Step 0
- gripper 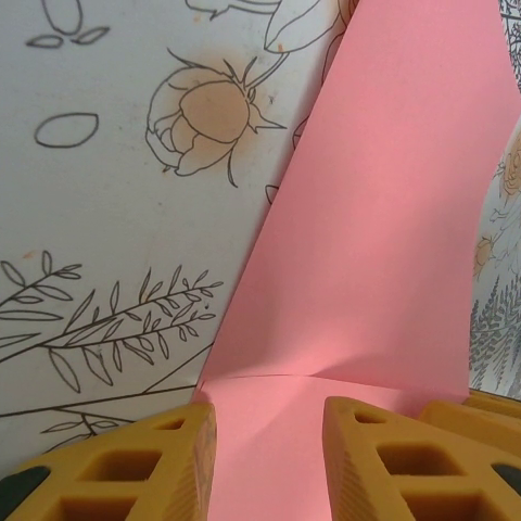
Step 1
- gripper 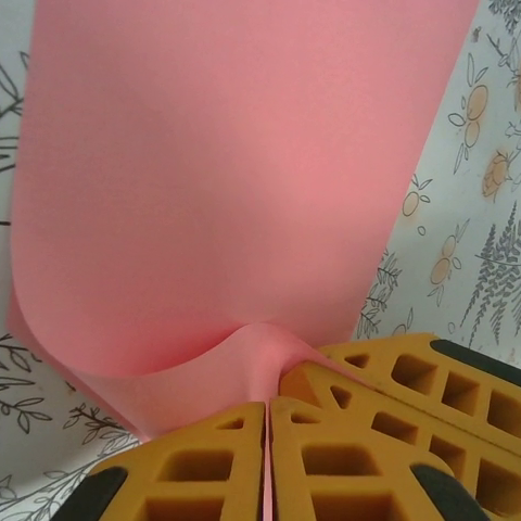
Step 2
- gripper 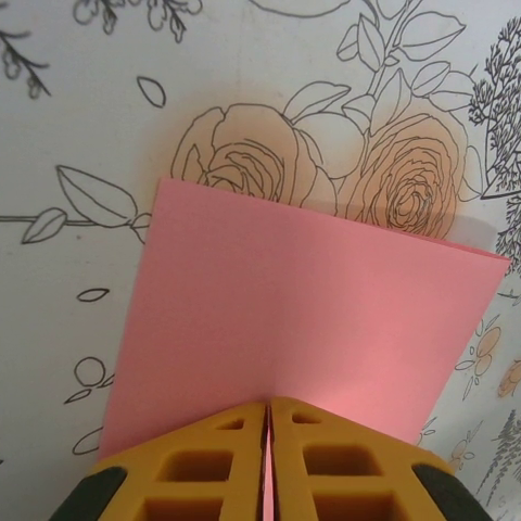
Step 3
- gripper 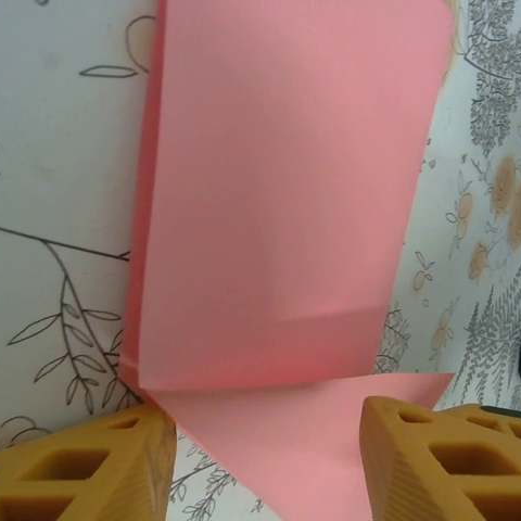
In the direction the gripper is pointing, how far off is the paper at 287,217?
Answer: Something like 1.2 inches.
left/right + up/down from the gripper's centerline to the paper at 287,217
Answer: 0.2 inches to the right and 1.4 inches up.
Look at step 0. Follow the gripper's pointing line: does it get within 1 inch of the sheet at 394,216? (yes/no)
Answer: no
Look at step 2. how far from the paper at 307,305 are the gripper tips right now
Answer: The fingertips are 1.1 inches from the paper at 307,305.
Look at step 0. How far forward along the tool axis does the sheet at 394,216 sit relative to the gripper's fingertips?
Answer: Looks like 1.6 inches.
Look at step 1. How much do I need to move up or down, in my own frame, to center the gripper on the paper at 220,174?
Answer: Looks like 2.0 inches up.
